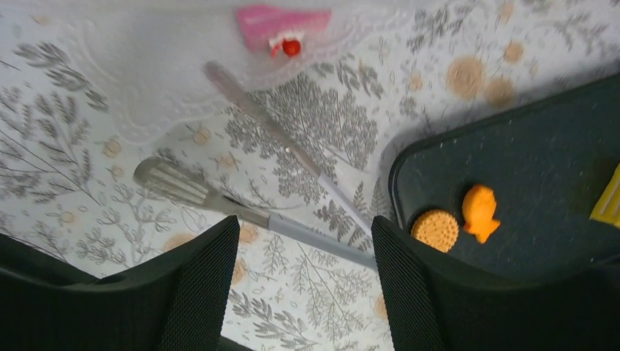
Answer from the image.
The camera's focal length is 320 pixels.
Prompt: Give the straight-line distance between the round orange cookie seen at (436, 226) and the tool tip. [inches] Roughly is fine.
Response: around 8in

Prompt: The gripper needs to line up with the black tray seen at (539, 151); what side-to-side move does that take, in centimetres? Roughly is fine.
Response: 24cm to the right

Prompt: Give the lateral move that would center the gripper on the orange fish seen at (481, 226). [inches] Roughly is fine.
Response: 7in to the right

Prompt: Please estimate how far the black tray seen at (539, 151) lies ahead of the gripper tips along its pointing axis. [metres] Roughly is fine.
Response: around 0.15m

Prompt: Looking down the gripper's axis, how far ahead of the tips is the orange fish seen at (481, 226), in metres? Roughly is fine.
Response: around 0.08m

